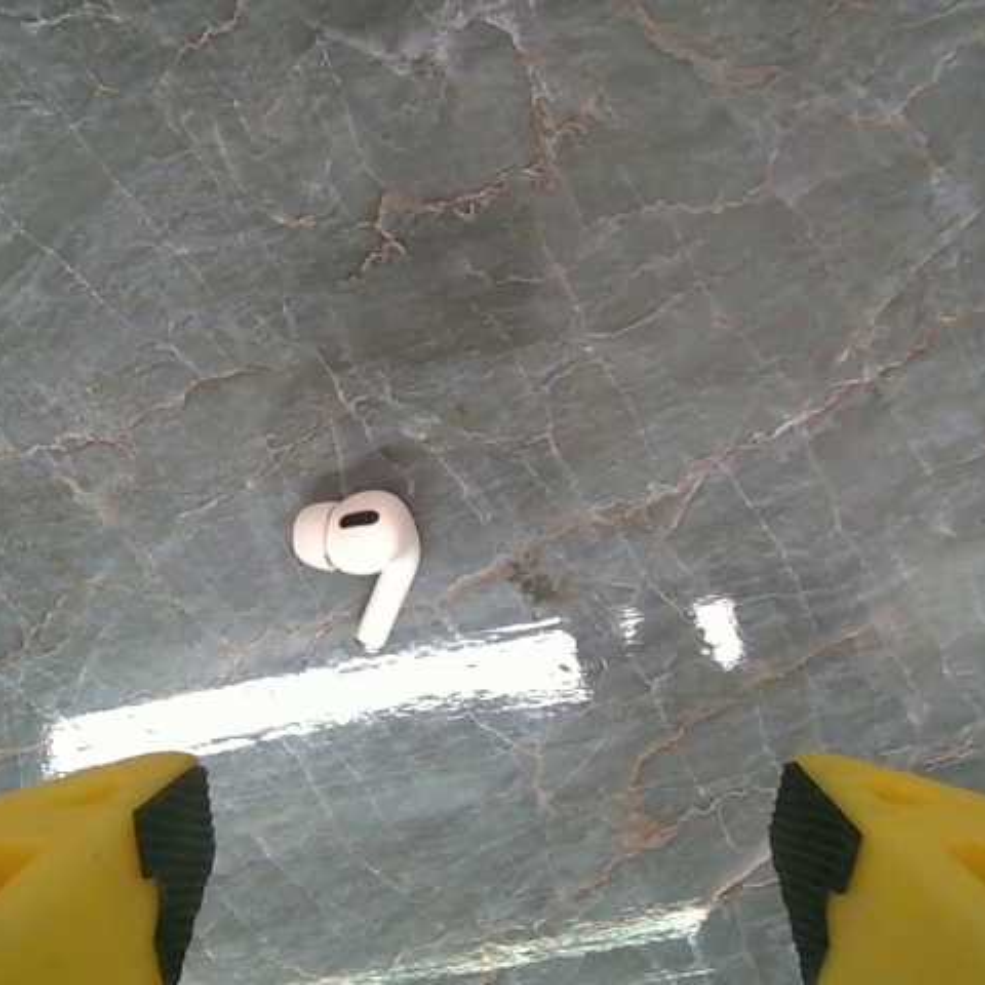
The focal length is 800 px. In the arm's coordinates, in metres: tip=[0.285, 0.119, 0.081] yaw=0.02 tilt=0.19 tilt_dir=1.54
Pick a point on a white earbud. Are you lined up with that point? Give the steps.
White earbud: at (364, 534)
Going straight down, the gripper lands at: (487, 575)
Gap right in the image ~ -0.022 m
Gap up in the image ~ 0.013 m
Image right, in the arm's axes = (cos(yaw), sin(yaw)) = (cos(0.02), sin(0.02)) = (1.000, 0.020)
Image up, in the arm's axes = (-sin(yaw), cos(yaw)) = (-0.020, 1.000)
Move = gap right * image right + gap up * image up = -0.022 * (1.000, 0.020) + 0.013 * (-0.020, 1.000) = (-0.022, 0.013) m
Goal = tip + move = (0.285, 0.119) + (-0.022, 0.013) = (0.263, 0.132) m
Distance to move = sqrt((-0.022)**2 + 0.013**2) = 0.026 m
Lined up (within 0.02 m)? 0.026 >= 0.02, so no
